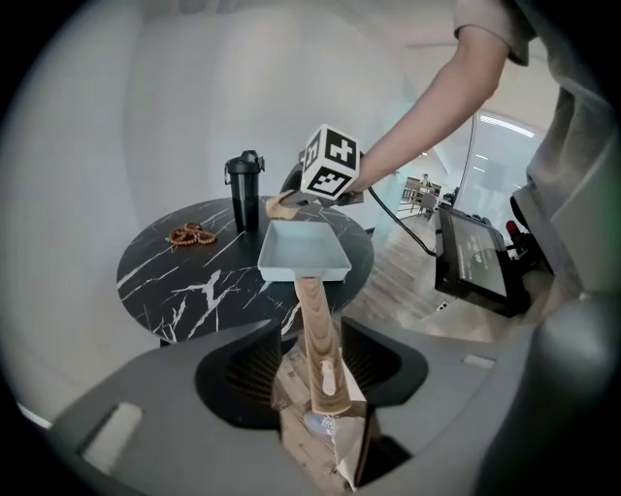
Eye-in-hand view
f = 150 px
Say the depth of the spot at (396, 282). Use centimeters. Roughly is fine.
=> 132 centimeters
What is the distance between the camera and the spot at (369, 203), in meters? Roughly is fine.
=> 1.85 meters
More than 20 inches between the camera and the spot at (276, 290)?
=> No
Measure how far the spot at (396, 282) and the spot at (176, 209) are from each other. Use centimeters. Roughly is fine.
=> 191 centimeters
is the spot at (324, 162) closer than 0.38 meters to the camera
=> Yes
